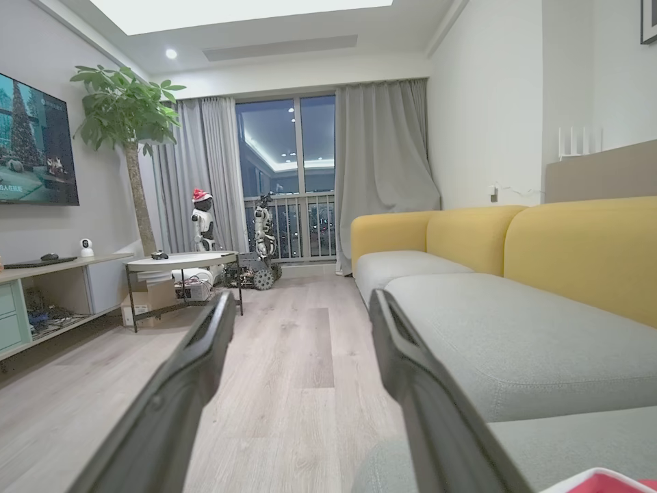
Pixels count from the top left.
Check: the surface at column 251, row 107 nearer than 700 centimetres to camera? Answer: yes
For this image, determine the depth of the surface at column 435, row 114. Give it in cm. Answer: 351 centimetres
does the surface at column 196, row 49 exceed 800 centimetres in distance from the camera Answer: no
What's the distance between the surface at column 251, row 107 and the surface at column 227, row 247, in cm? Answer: 174 centimetres
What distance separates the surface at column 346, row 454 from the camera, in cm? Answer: 96 centimetres
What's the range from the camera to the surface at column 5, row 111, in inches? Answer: 74 inches
